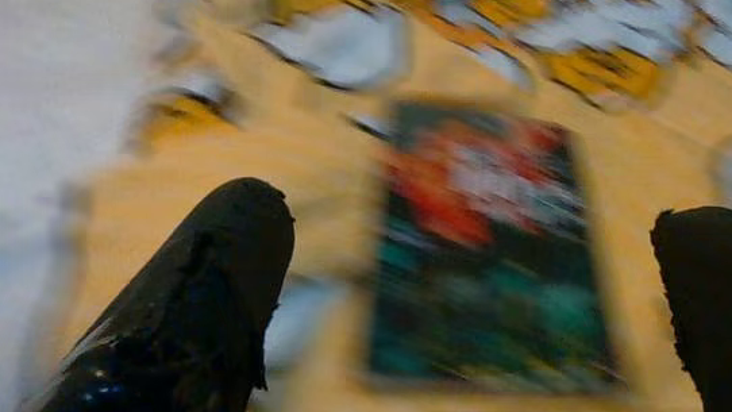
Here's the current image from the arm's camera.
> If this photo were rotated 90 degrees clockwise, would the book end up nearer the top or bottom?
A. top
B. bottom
B
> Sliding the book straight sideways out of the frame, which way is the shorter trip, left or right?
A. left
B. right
B
